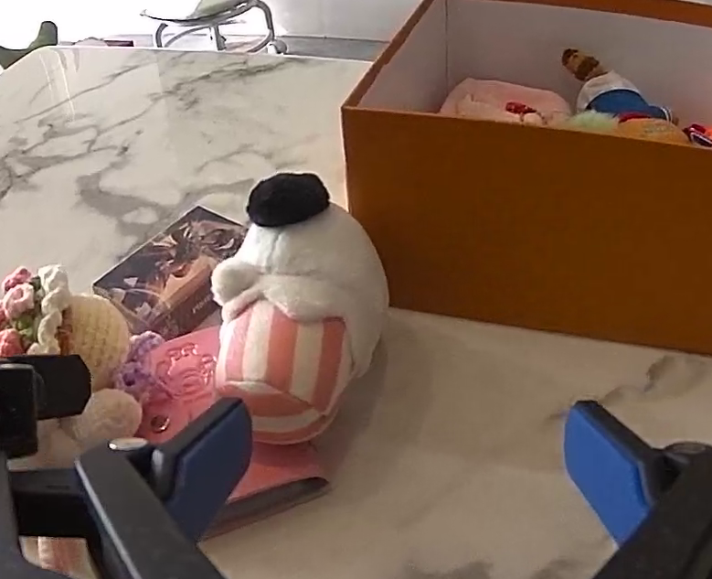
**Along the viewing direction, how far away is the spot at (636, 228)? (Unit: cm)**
Close to 28.5 centimeters.

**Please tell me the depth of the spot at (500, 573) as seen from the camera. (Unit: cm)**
The camera is 25.3 centimeters from the spot at (500, 573).

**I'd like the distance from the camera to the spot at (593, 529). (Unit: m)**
Roughly 0.262 meters from the viewpoint.

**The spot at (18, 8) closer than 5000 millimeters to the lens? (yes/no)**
Yes.

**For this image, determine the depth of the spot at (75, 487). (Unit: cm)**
Looks like 9.0 centimeters.

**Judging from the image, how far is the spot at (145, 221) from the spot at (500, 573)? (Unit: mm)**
I get 320 millimeters.

